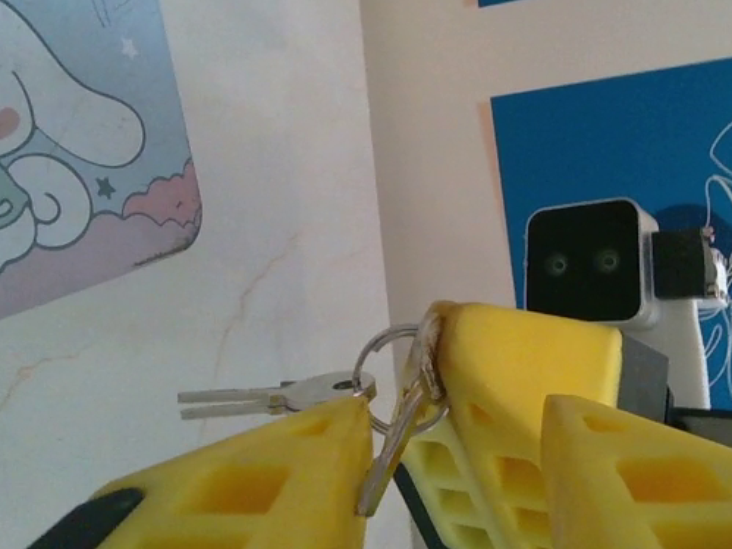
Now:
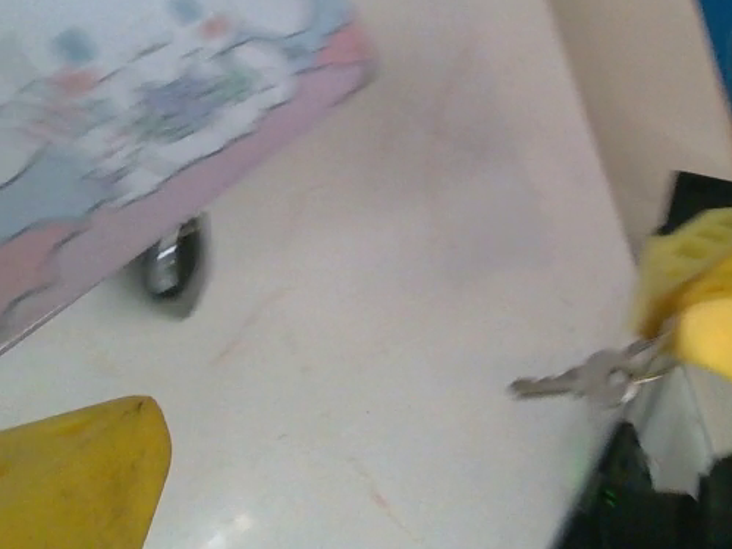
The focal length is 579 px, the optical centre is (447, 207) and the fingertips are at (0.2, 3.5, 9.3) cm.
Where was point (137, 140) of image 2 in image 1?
out of view
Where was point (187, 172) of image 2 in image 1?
out of view
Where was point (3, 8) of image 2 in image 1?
out of view
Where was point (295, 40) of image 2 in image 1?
[106, 173]
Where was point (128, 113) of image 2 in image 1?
out of view
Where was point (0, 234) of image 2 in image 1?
out of view
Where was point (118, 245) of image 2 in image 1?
out of view
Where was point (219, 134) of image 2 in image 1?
out of view
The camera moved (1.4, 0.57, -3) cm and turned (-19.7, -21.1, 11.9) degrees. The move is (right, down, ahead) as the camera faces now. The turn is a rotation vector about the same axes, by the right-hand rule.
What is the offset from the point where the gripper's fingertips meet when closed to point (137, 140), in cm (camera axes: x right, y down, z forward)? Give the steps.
Match in image 1: out of view, so can't triangulate
Estimated depth: about 13.7 cm
Right of the camera = (x - centre x) * depth / focal length = (137 - 447) * 13.7 / 579 = -7.3 cm
Down from the camera = (y - centre y) * depth / focal length = (140 - 207) * 13.7 / 579 = -1.6 cm
Offset = (right, down, depth) - fingertips = (-7.3, -1.6, 13.7) - (0.2, 3.5, 9.3) = (-7.5, -5.1, 4.4) cm
Would closing now pinch that exact spot? no
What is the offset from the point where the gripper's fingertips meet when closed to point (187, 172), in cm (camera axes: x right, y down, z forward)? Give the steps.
Match in image 1: out of view, so can't triangulate
Estimated depth: about 14.6 cm
Right of the camera = (x - centre x) * depth / focal length = (187 - 447) * 14.6 / 579 = -6.6 cm
Down from the camera = (y - centre y) * depth / focal length = (172 - 207) * 14.6 / 579 = -0.9 cm
Offset = (right, down, depth) - fingertips = (-6.6, -0.9, 14.6) - (0.2, 3.5, 9.3) = (-6.8, -4.4, 5.3) cm
Would closing now pinch that exact spot? no
